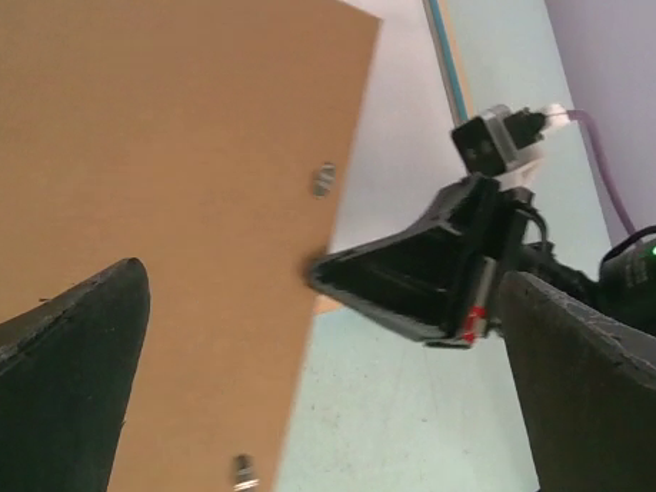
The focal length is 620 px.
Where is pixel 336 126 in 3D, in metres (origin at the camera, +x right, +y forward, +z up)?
(0.005, 0.371, 0.073)

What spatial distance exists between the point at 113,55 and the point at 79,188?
0.077m

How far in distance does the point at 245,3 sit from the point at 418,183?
27.5 cm

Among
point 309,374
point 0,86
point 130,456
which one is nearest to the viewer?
point 130,456

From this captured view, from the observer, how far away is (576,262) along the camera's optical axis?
2.532ft

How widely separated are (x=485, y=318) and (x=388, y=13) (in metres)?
0.386

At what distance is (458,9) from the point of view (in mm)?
700

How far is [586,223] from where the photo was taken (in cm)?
80.8

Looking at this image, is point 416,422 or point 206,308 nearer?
point 206,308

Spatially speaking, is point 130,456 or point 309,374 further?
point 309,374

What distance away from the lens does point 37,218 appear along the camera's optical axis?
294mm

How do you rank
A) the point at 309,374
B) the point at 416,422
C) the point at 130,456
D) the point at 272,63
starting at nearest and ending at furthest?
the point at 130,456, the point at 272,63, the point at 309,374, the point at 416,422

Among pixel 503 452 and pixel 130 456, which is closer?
pixel 130 456

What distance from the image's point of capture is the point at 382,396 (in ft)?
1.669

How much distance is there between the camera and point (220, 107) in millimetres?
341

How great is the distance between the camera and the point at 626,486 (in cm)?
8.7

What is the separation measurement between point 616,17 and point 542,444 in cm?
88.5

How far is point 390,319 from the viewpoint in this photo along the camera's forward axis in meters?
0.343

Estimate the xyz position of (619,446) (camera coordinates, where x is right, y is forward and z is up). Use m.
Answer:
(0.042, 0.089, -0.029)

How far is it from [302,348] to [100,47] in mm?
194

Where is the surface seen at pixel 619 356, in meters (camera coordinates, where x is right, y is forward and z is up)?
(0.043, 0.091, -0.016)

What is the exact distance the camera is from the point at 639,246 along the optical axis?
335 mm

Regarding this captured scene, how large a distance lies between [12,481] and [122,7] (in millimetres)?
303
